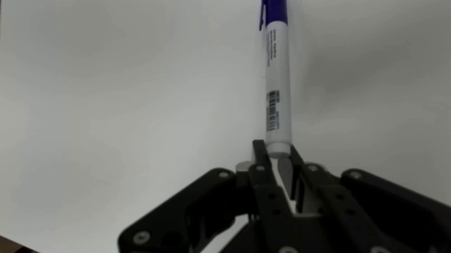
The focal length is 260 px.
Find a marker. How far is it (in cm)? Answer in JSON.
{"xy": [277, 98], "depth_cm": 15.9}
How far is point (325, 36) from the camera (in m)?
0.206
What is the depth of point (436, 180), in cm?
21.7
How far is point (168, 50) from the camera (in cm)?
22.9
